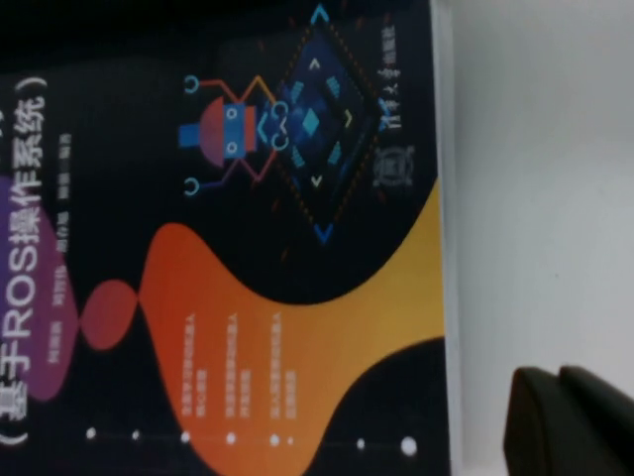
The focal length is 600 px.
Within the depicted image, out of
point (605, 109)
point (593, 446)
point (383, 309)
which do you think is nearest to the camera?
point (593, 446)

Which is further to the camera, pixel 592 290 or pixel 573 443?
pixel 592 290

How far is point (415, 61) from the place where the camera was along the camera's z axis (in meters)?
0.212

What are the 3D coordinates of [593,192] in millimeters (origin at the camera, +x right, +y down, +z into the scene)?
(110, -23, 239)

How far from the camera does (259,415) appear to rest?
210mm

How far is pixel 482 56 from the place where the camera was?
0.854ft

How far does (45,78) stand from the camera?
0.263 metres

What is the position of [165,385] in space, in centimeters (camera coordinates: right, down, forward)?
(-5.6, 5.0, 22.4)

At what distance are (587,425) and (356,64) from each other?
159 mm

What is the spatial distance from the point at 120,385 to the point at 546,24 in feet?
0.745

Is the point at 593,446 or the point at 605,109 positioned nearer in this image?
the point at 593,446

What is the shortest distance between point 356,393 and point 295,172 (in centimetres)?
8.1

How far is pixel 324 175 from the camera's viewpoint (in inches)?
8.50

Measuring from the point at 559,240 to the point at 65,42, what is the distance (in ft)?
0.716

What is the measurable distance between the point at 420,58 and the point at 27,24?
157 mm

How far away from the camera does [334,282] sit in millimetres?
209

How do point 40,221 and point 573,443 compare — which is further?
point 40,221

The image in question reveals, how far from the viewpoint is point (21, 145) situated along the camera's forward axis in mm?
263

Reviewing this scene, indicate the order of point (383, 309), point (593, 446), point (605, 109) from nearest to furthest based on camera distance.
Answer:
point (593, 446) → point (383, 309) → point (605, 109)

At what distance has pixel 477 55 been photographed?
26.1 cm

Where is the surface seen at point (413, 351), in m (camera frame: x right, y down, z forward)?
(0.032, 0.033, 0.198)

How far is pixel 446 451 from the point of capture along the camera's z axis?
0.191 m

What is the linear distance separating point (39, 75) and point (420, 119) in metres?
0.169
